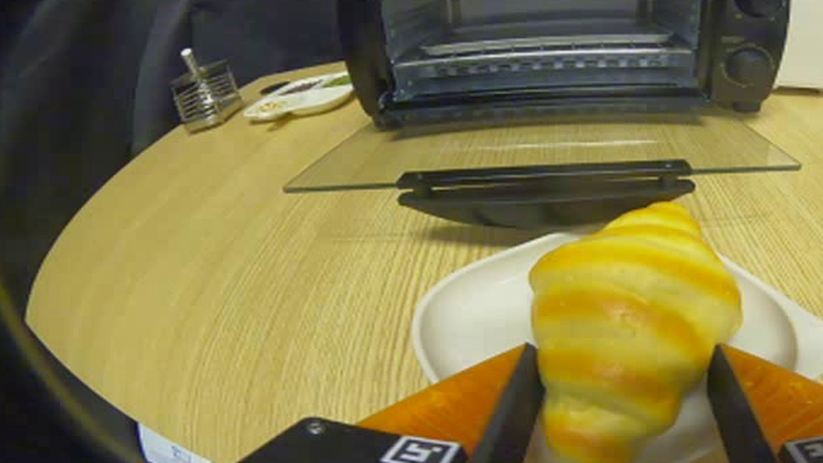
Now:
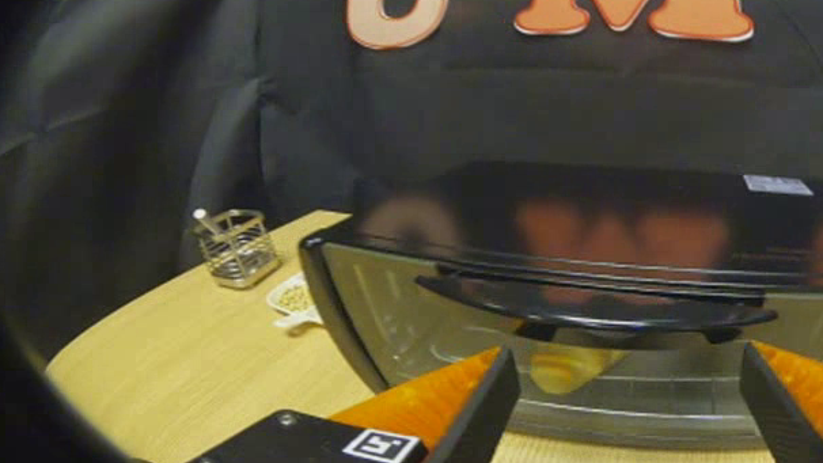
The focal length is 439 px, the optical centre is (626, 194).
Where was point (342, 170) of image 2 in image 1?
[271, 54]
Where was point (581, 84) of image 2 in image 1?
out of view
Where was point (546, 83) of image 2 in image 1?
out of view
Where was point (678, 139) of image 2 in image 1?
out of view
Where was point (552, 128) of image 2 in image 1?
out of view
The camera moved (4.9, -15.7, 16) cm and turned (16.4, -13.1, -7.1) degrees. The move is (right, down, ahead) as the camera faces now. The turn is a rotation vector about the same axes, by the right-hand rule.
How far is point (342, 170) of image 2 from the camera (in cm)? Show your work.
Same point in image 1: (271, 54)
Lens distortion: too large to triangulate
Depth: about 81.0 cm
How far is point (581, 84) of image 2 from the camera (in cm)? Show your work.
Same point in image 1: out of view, so can't triangulate
Depth: about 68.5 cm
